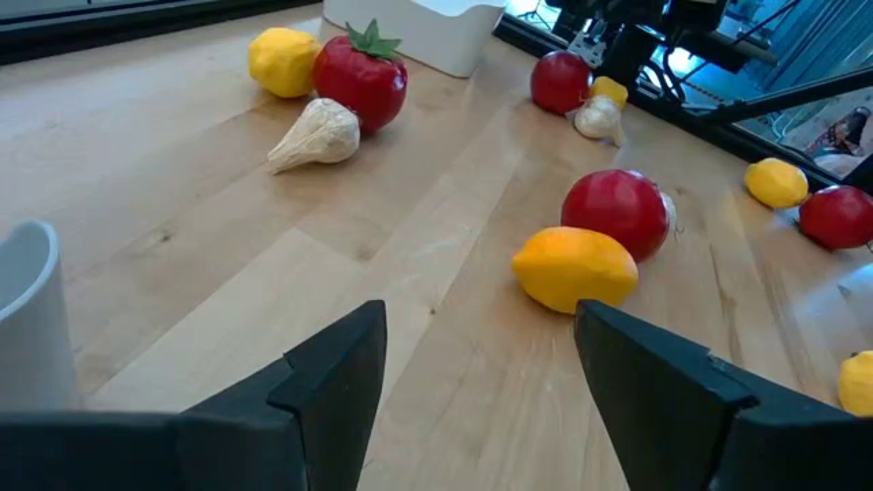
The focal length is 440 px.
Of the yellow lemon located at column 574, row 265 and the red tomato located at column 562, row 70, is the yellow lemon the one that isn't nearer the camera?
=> no
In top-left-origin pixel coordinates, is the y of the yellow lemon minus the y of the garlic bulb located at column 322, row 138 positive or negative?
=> positive
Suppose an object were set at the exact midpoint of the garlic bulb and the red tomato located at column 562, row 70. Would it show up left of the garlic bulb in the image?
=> no
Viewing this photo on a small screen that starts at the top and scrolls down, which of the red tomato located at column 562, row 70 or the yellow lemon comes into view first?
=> the red tomato
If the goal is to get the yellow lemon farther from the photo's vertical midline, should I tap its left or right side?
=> left
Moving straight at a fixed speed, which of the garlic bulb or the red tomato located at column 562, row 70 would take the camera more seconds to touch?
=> the red tomato
